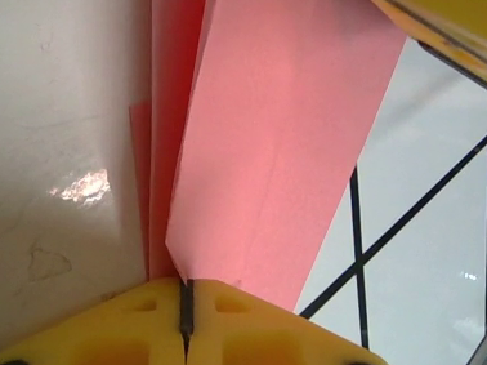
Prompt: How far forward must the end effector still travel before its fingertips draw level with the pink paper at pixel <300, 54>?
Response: approximately 1.0 inches

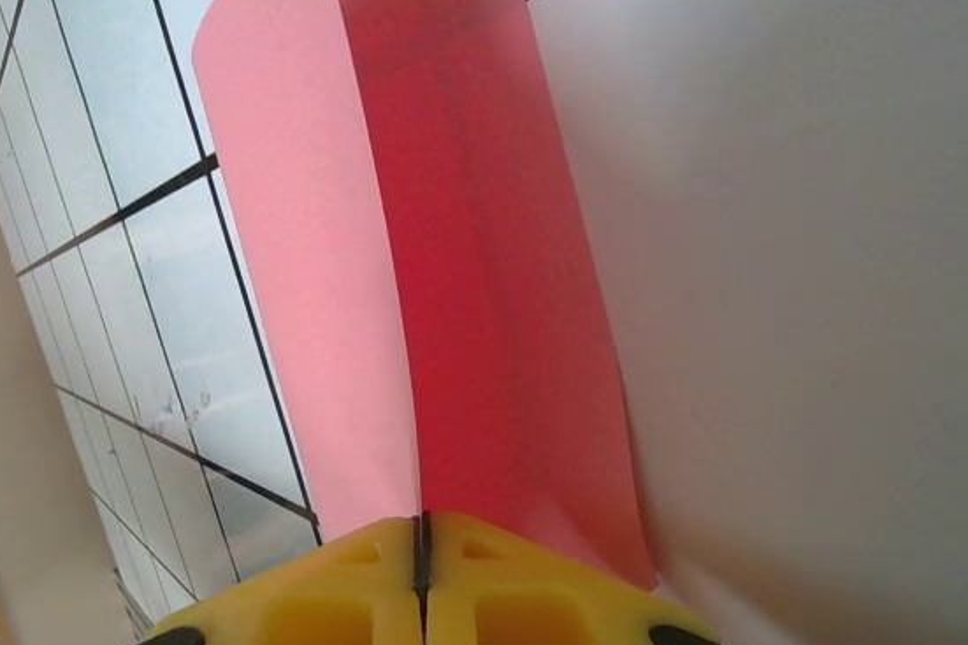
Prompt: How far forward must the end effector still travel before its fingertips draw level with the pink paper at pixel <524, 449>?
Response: approximately 0.7 inches

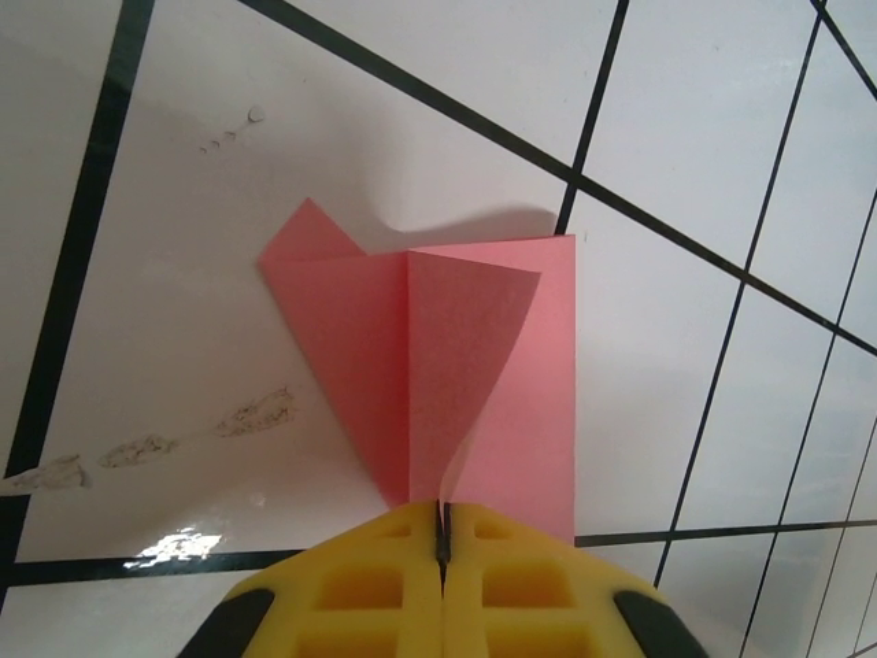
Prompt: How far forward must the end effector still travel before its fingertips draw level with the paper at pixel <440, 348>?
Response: approximately 1.3 inches

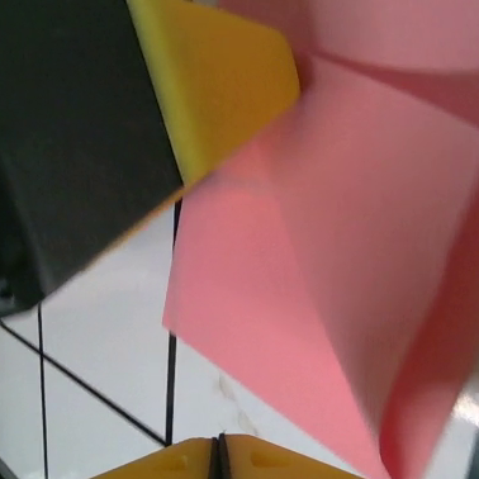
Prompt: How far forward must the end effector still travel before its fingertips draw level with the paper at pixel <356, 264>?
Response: approximately 1.6 inches

